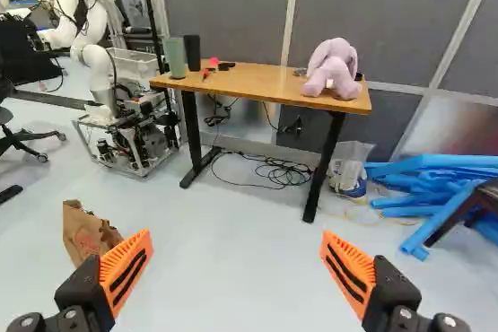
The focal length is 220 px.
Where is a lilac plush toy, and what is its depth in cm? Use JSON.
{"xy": [335, 68], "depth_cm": 87.4}
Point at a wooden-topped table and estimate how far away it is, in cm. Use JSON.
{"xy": [255, 83], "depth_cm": 106.2}
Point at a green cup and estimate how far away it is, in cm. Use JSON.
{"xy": [175, 57], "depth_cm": 103.5}
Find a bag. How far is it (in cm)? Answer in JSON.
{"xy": [83, 230], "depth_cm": 97.0}
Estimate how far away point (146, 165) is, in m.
1.560
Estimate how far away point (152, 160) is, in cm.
158.5
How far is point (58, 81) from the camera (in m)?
3.608
